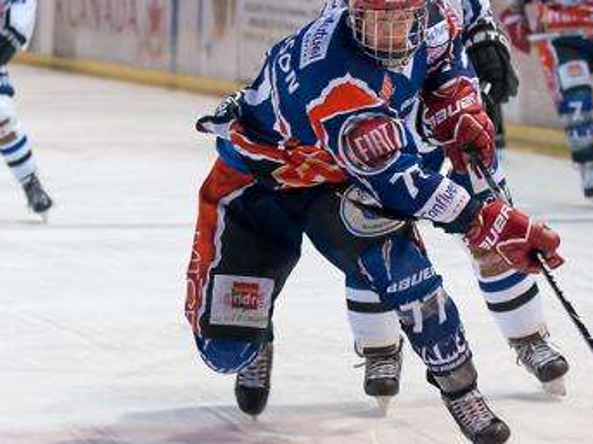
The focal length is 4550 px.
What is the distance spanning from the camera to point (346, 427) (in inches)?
390

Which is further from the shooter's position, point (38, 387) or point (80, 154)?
point (80, 154)

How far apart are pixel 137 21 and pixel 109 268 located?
57.1 ft

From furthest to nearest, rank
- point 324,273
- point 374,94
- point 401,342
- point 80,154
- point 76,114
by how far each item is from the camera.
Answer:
1. point 76,114
2. point 80,154
3. point 324,273
4. point 401,342
5. point 374,94

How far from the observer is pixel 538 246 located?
8.57 meters

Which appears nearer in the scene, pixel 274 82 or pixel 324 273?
pixel 274 82

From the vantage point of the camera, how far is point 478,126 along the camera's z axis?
962cm

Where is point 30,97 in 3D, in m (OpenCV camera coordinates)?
(-1.69, -0.79, 28.86)

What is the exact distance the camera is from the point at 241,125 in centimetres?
923

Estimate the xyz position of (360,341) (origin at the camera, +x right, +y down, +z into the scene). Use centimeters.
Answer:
(14, 27, 1029)

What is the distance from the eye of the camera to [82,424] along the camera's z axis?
32.7 feet

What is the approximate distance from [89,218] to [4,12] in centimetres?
99

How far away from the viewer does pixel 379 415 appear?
10.2 meters

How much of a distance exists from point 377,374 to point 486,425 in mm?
1116

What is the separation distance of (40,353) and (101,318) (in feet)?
3.61

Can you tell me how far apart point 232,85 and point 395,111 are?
67.7ft

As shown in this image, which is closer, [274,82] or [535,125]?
[274,82]

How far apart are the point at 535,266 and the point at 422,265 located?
0.35 metres

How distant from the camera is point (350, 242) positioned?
29.4 ft

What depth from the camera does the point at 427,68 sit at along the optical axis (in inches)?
375

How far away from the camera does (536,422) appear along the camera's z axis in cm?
1005

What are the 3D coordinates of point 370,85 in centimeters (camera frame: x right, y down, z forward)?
(14, -25, 846)

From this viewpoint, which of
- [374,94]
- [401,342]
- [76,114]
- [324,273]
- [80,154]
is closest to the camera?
[374,94]
